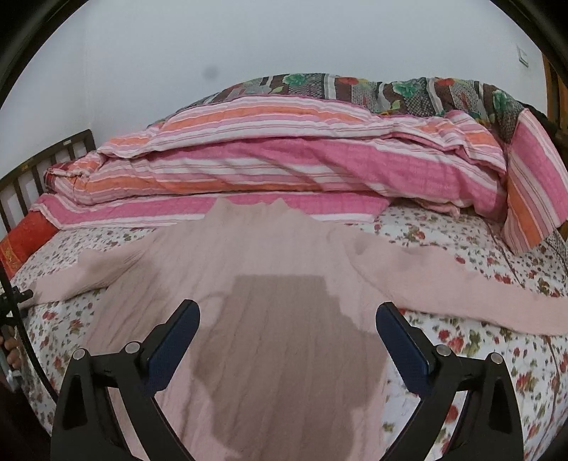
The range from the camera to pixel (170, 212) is 16.8 inches.
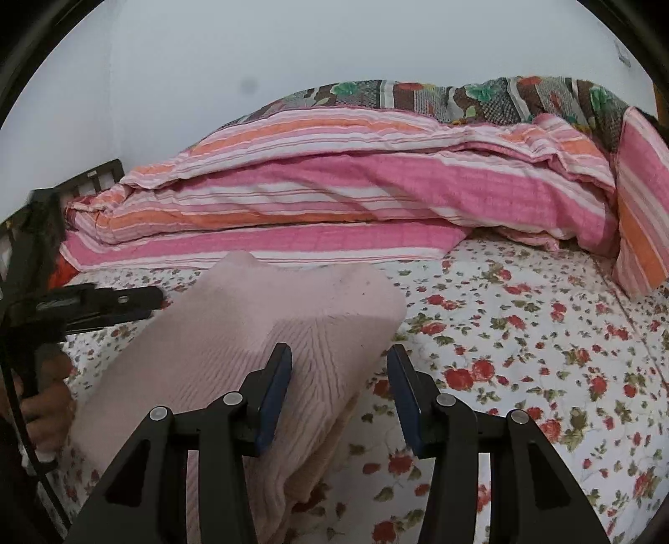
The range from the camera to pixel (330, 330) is 6.1 inches.
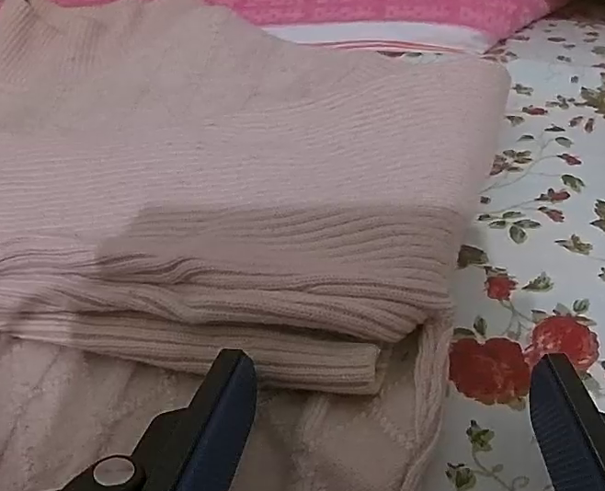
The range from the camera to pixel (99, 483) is 2.9 inches.
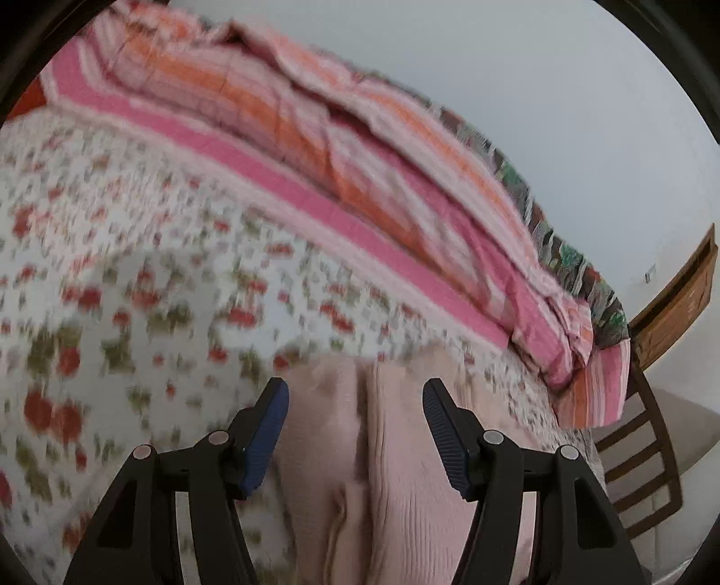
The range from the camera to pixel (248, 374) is 6.5 inches.
